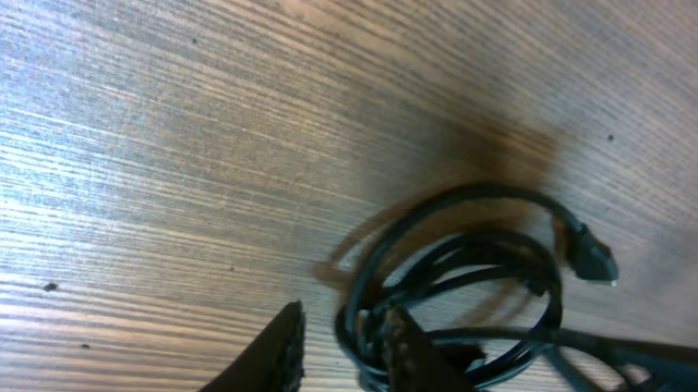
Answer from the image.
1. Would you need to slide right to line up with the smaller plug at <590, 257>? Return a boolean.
true
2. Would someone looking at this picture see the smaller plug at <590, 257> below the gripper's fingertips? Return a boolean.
false
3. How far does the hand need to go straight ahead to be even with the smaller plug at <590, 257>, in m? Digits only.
0.090
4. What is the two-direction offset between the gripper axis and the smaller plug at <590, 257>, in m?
0.134 to the right, 0.044 down
